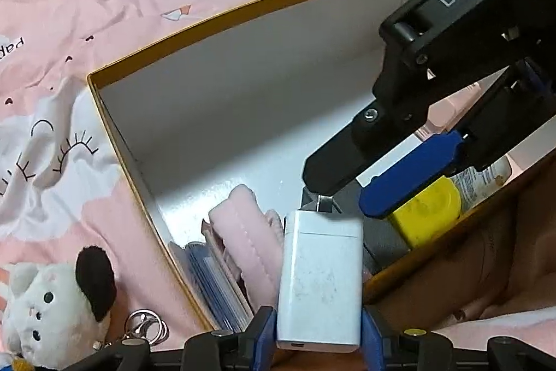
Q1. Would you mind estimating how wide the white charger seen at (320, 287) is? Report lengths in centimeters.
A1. About 2.9 cm, judging by the image.

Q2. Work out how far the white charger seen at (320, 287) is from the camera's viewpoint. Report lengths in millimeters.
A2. Maybe 144 mm.

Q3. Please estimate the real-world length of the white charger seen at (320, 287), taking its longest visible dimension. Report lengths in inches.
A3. My estimate is 2.1 in.

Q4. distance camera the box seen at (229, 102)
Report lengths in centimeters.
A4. Looks like 35.9 cm.

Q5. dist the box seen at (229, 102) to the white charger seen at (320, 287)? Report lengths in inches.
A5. Somewhere around 10.5 in.

